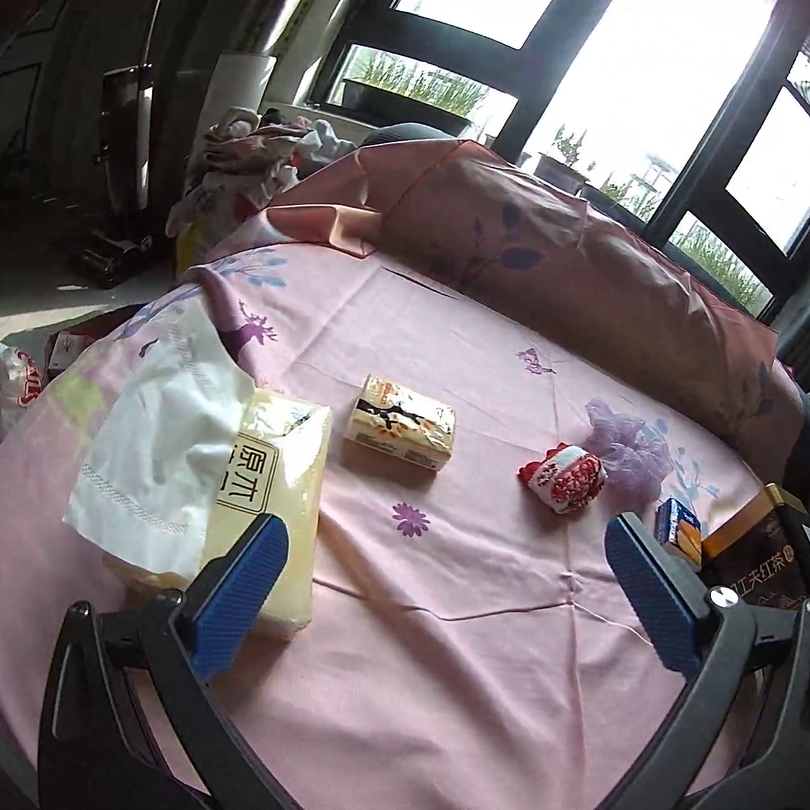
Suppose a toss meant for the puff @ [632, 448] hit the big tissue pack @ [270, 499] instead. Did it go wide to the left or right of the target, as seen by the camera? left
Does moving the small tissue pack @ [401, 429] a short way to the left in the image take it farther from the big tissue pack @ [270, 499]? no
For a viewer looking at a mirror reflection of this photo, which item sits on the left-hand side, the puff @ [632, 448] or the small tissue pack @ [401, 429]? the puff
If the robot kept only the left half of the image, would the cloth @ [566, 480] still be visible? no
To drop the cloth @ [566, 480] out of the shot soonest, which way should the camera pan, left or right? left
